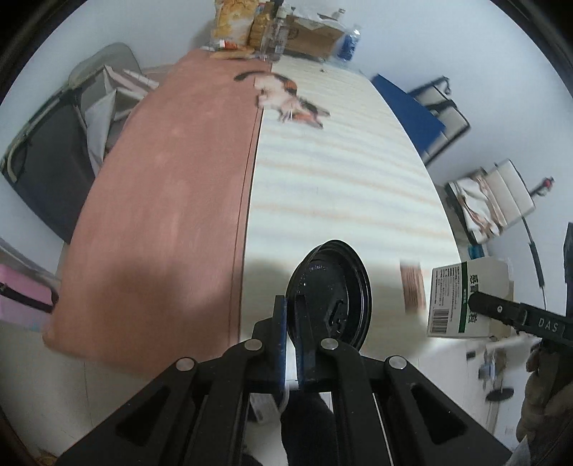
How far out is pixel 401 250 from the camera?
35.3 centimetres

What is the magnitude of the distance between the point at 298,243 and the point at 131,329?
0.844ft

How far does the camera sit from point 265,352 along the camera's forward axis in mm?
76

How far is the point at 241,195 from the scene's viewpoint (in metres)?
0.325

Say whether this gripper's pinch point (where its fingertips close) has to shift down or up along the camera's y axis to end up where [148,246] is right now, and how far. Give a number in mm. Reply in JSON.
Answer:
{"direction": "up", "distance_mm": 30}

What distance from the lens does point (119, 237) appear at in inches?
9.98

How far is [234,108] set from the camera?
1.376 feet

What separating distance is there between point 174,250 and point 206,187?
112 mm

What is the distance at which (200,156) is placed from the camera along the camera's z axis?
34.2cm

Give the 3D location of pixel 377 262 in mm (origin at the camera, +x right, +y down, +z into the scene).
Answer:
(145, 32, 329)

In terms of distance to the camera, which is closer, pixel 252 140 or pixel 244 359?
pixel 244 359

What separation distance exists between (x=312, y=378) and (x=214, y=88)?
0.621m

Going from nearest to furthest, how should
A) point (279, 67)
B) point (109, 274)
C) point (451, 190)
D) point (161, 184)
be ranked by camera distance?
point (109, 274)
point (161, 184)
point (279, 67)
point (451, 190)

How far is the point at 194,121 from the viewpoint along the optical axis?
1.242 feet

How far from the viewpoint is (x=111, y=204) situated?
269 millimetres

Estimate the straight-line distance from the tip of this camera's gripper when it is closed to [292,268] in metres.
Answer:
0.164

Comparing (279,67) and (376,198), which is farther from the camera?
(279,67)

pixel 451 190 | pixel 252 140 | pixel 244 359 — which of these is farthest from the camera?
pixel 451 190

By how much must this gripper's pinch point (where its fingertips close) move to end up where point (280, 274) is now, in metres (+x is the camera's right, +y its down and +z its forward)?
(-0.007, 0.006, 0.157)

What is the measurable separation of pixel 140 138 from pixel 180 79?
0.289 meters

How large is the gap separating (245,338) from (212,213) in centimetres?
17.7

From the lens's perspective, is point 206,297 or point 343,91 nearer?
point 206,297

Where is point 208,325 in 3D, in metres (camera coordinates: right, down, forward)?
(-0.094, 0.099, 0.240)

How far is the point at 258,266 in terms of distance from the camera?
11.22 inches

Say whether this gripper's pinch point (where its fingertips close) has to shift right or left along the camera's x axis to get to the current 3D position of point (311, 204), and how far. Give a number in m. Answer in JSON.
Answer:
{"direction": "right", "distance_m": 0.040}

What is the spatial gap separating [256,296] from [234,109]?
0.404 metres

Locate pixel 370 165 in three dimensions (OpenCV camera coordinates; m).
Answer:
(0.182, -0.166, 0.430)
